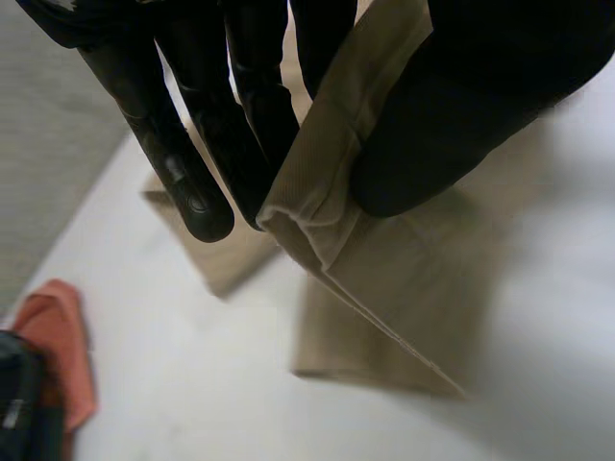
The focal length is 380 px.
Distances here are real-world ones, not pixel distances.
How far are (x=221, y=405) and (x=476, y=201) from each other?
9.10 inches

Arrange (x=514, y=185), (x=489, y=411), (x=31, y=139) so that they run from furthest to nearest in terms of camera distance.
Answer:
(x=31, y=139)
(x=514, y=185)
(x=489, y=411)

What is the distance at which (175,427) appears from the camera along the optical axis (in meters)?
0.300

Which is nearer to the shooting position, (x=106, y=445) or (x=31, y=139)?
(x=106, y=445)

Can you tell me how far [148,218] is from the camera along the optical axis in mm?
510

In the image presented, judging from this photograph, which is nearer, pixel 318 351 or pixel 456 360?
pixel 456 360

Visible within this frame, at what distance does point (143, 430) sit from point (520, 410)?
0.293 meters

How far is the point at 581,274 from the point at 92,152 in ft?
2.662

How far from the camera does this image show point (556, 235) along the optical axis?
20.2 cm

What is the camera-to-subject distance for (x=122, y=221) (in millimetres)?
564

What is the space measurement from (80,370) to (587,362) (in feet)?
1.471

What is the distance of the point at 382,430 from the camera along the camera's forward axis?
20.9 centimetres

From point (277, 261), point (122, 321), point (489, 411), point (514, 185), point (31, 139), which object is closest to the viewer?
point (489, 411)

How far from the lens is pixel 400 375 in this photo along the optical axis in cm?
21.6

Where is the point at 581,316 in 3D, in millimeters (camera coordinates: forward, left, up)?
(180, -132, -40)

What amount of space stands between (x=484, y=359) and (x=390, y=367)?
5.3 centimetres

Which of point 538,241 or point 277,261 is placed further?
point 277,261

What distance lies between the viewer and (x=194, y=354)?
1.069 ft

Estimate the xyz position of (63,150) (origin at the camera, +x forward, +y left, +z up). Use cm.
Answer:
(70.8, 46.3, 15.8)

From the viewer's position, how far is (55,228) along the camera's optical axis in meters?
0.722

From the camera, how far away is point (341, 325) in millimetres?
253

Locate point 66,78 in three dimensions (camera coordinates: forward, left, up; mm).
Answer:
(689, 446, 287)

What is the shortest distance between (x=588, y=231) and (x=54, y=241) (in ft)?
2.724
